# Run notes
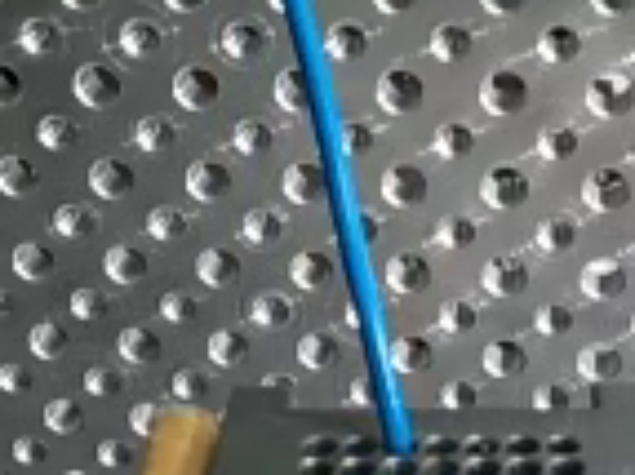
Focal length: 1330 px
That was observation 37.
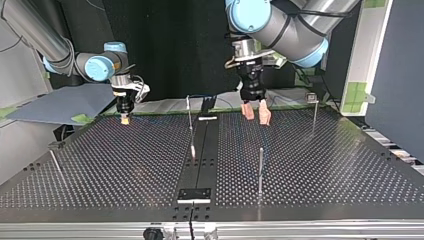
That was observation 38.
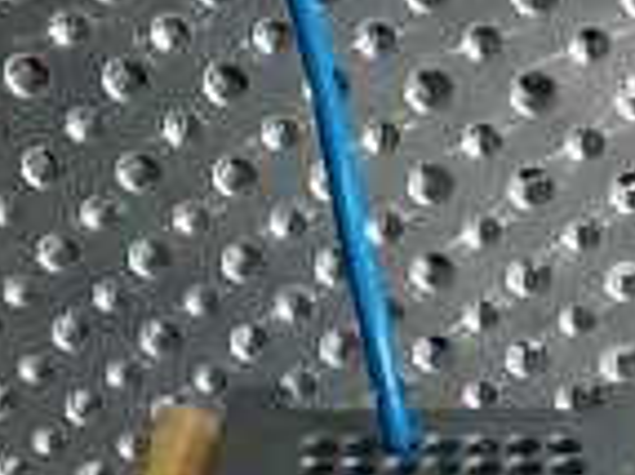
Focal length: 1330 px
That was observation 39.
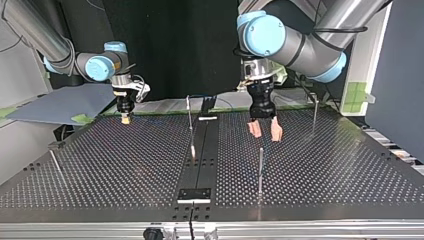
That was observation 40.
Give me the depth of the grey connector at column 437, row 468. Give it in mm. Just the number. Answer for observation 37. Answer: 115
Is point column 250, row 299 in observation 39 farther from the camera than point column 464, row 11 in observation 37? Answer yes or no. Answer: Yes.
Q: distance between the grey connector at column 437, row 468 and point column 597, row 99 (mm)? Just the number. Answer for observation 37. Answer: 151
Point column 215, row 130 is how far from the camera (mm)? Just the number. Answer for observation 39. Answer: 269
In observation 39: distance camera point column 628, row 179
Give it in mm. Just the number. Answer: 260
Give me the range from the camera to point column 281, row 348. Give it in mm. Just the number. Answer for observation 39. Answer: 290
